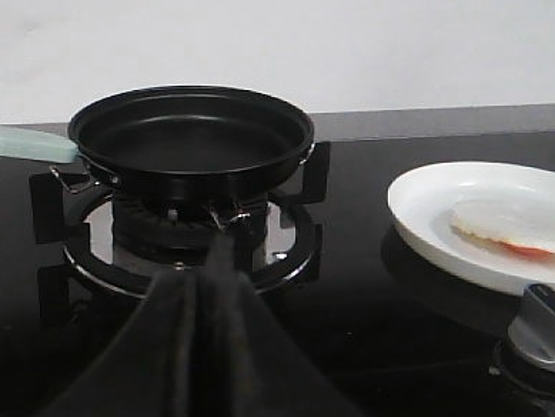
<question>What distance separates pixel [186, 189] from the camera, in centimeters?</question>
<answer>39.8 cm.</answer>
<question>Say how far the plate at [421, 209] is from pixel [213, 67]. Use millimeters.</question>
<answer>294 mm.</answer>
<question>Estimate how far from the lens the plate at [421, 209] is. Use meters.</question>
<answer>0.552 m.</answer>
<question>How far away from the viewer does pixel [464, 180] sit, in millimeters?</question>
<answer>591 mm.</answer>
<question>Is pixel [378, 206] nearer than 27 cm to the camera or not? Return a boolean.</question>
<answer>False</answer>
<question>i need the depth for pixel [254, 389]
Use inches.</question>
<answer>3.2 in.</answer>
